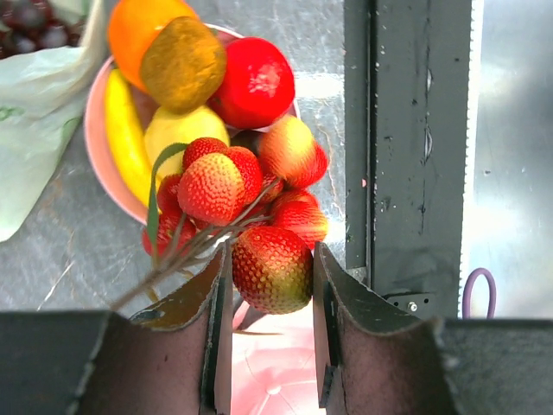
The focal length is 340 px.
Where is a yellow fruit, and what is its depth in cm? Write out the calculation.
Pixel: (123, 129)
Edges: (109, 75), (142, 202)
Apparent size = sqrt((142 - 109)^2 + (202 - 75)^2) = 131 px
Physical size ≈ 11.5 cm
Distance = focal length * physical size / apparent size = 340 * 11.5 / 131 = 29.8 cm
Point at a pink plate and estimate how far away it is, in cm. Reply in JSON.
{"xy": [102, 163], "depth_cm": 31.1}
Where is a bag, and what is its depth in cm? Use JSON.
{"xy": [45, 84], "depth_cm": 25.7}
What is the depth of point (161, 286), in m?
0.360
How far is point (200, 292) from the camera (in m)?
0.089
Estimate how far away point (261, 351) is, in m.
0.045
